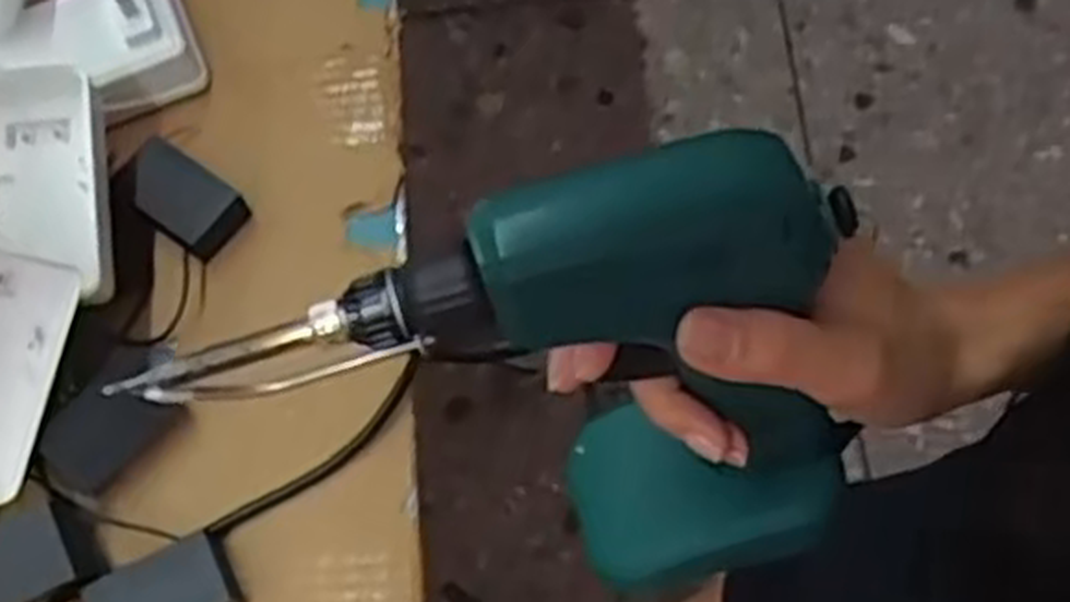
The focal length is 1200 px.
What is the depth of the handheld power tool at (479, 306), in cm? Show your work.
Opposite edges: (107, 395), (818, 185)
Actual size parallel to the image plane ≈ 21.5 cm
Apparent size = √((818 - 107)² + (395 - 185)²) = 741 px
Depth = focal length × actual size / apparent size = 1200 × 21.5 / 741 = 34.8 cm
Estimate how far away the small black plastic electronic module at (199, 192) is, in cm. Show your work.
Opposite edges: (134, 157), (237, 233)
Actual size parallel to the image plane ≈ 5.0 cm
Apparent size = √((237 - 134)² + (233 - 157)²) = 128 px
Depth = focal length × actual size / apparent size = 1200 × 5.0 / 128 = 46.9 cm
